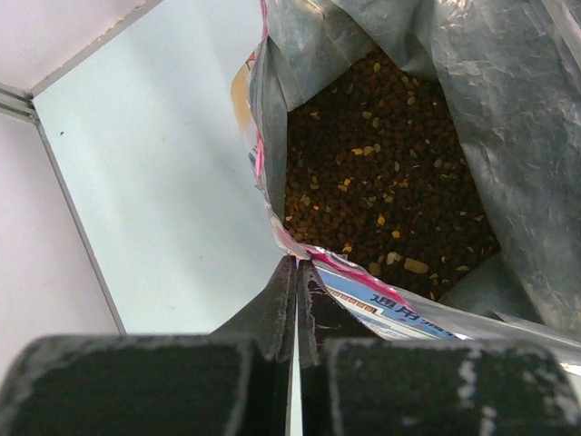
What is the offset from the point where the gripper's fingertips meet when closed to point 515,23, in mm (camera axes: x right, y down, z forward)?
(101, -108, 26)

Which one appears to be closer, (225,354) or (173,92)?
(225,354)

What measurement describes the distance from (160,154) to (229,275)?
187 mm

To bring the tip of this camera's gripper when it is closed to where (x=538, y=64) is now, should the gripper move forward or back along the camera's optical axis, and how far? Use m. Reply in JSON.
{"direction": "forward", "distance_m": 0.025}

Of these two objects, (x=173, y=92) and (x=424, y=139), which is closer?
(x=424, y=139)

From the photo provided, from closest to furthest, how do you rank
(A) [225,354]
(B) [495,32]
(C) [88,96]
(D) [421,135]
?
(A) [225,354] → (B) [495,32] → (D) [421,135] → (C) [88,96]

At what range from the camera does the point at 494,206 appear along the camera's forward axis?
0.768ft

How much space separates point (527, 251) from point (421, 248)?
0.12 m

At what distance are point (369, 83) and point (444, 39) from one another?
115 mm

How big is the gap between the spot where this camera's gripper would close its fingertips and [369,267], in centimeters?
20.7

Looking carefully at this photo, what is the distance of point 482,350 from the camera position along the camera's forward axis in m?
0.03

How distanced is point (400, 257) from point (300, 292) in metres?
0.25

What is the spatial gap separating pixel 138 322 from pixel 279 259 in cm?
21.1

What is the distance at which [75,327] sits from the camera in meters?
0.51

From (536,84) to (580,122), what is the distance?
0.03m

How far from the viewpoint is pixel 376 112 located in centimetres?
33.4

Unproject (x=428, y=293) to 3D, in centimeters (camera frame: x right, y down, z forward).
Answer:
(11.7, 6.4, 32.6)

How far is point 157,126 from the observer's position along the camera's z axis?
52.8 cm

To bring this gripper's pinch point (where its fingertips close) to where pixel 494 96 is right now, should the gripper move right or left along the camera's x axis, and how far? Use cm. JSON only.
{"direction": "right", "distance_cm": 10.7}

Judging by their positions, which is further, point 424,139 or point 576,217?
point 424,139

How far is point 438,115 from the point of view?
0.32 meters

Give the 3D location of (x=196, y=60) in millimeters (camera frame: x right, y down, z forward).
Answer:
(-124, -208, 518)

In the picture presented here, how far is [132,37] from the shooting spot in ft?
1.81

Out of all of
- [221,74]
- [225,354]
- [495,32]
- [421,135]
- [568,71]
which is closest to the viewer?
[225,354]

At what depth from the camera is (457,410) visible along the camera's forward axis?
0.098 feet

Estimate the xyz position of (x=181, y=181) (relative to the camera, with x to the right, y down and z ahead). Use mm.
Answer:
(-142, -48, 512)

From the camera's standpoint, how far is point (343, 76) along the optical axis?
0.32 m
